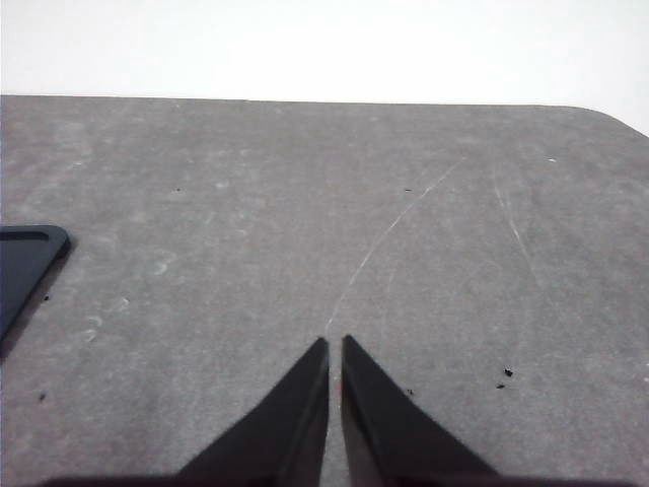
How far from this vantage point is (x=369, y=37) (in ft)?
2.179

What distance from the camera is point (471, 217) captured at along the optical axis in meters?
0.432

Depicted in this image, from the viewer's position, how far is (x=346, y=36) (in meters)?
0.661

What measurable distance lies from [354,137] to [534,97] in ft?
1.105

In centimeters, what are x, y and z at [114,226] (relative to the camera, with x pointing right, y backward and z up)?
(-18.2, -38.3, 1.3)

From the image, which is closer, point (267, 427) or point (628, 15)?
point (267, 427)

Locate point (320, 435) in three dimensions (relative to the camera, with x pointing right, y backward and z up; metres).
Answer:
(-0.003, -0.104, -0.044)

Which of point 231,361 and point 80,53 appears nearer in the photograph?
point 231,361

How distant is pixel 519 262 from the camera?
1.229ft

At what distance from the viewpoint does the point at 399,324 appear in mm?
306

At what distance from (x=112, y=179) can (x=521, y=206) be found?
16.07 inches

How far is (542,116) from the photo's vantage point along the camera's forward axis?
2.338ft

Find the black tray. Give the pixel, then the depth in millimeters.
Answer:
(23,263), 330 millimeters

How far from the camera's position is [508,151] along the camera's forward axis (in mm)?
581

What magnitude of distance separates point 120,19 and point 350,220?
467mm

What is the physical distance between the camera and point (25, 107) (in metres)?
0.614

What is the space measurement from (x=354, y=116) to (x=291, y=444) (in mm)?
629

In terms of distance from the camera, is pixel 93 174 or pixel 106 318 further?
pixel 93 174
